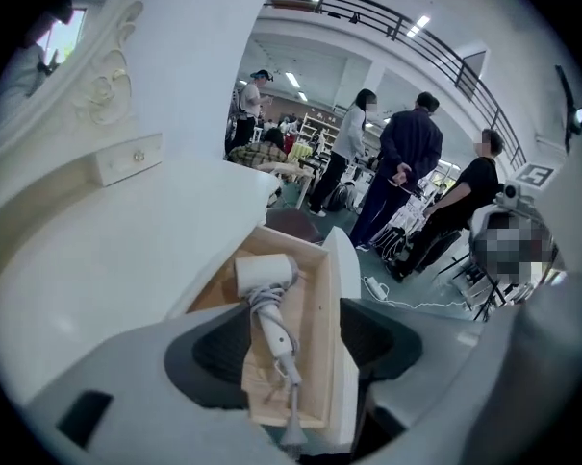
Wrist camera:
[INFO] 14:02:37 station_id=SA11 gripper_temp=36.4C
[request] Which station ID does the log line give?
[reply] The station ID is SA11.
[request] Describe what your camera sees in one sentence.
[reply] An open wooden drawer of a white table holds a white hair dryer with its cord wrapped around it, while several people stand in a large, busy room behind.
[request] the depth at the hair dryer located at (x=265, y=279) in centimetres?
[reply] 23 centimeters.
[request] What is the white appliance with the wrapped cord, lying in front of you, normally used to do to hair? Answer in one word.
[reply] Drying
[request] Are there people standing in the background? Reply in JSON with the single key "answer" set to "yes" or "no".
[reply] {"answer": "yes"}
